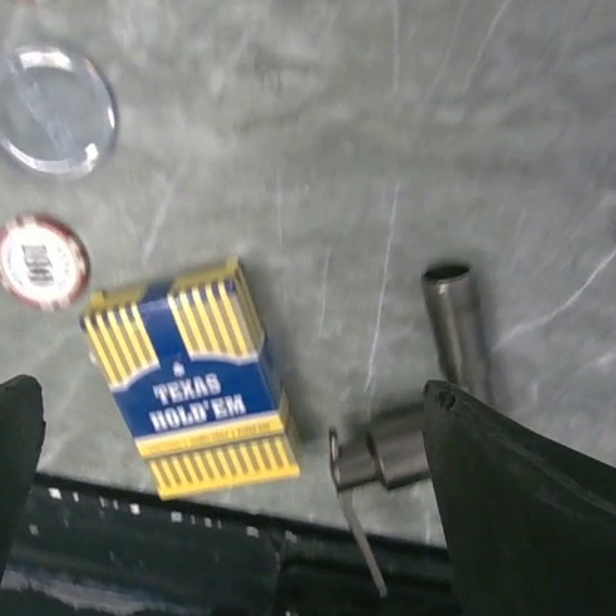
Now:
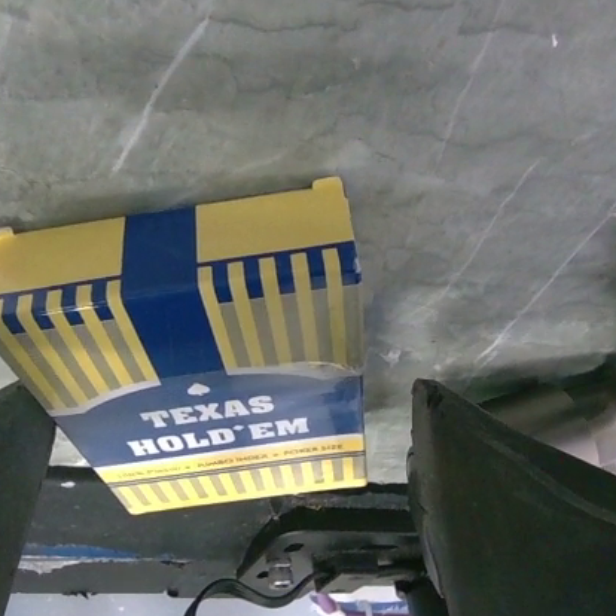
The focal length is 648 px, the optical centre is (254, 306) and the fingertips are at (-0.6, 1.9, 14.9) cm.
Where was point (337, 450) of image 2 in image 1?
[268, 429]
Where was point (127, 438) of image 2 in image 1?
[148, 409]
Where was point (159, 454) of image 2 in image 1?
[167, 428]
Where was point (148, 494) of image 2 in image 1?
[167, 473]
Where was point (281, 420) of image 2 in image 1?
[227, 396]
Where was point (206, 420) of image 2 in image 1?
[186, 394]
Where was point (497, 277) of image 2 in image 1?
[345, 320]
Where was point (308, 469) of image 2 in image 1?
[257, 451]
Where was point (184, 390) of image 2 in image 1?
[171, 368]
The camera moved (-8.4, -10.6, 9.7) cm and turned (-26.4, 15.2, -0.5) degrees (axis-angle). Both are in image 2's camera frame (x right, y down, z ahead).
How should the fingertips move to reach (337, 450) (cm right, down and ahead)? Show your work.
In image 1: (268, 429)
Lens distortion: small
Without the rotation = (268, 429) rotated by (26.4, -15.2, 0.5) degrees = (88, 121)
Disparity in y = 121 - 450 = -329 px
Pixels from centre = 121 - 306 = -185 px
Depth = (focal length × move down - pixels from centre × move ahead) / disparity = (648 × (-10.6) - (-185) × 9.7) / (-329) = (-6868.8 - (-1794.5)) / (-329) = -5074.3 / (-329) = 15.4 cm
Right of the camera = (x - centre x) × depth / focal length = (337 - 254) × 15.4 / 648 = 2.0 cm
Down from the camera = (y - centre y) × depth / focal length = (450 - 306) × 15.4 / 648 = 3.4 cm
From the fingertips = (right, down, depth) - fingertips = (2.0, 3.4, 15.4) - (-0.6, 1.9, 14.9) = (2.6, 1.5, 0.5) cm
If I closed now, would that point be between the fingertips? maybe
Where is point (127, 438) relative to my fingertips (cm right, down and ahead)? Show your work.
In image 1: (148, 409)
Lens distortion: small
Without the rotation = (148, 409) rotated by (26.4, -15.2, 0.5) degrees = (-52, 95)
Disparity in y = 95 - 438 = -343 px
Pixels from centre = 95 - 306 = -211 px
Depth = (focal length × move down - pixels from centre × move ahead) / disparity = (648 × (-10.6) - (-211) × 9.7) / (-343) = (-6868.8 - (-2046.7)) / (-343) = -4822.1 / (-343) = 14.1 cm
Right of the camera = (x - centre x) × depth / focal length = (127 - 254) × 14.1 / 648 = -2.8 cm
Down from the camera = (y - centre y) × depth / focal length = (438 - 306) × 14.1 / 648 = 2.9 cm
From the fingertips = (right, down, depth) - fingertips = (-2.8, 2.9, 14.1) - (-0.6, 1.9, 14.9) = (-2.2, 1.0, -0.8) cm
If I closed now, would that point be between the fingertips? maybe
